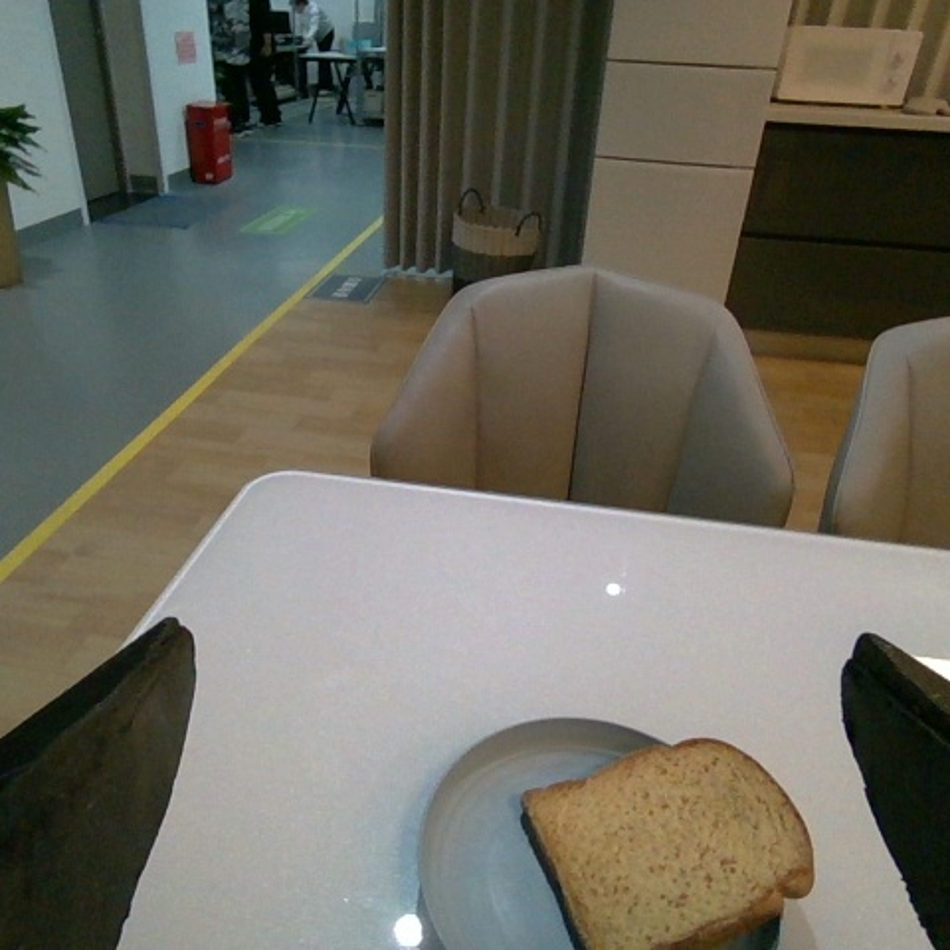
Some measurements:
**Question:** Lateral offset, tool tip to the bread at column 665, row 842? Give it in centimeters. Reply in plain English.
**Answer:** With respect to the gripper tips, the lateral displacement of the bread at column 665, row 842 is 11.7 centimetres right.

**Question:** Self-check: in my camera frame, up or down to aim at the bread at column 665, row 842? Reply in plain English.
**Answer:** Aiming the end effector at the bread at column 665, row 842 requires, in the camera image, a move down.

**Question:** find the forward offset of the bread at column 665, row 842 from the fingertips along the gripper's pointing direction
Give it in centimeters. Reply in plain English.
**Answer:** Along where the gripper points, the separation between its tips and the bread at column 665, row 842 is 20.4 centimetres.

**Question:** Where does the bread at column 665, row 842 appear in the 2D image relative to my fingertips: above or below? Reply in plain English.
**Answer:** The bread at column 665, row 842 appears below the fingertips in the 2D image.

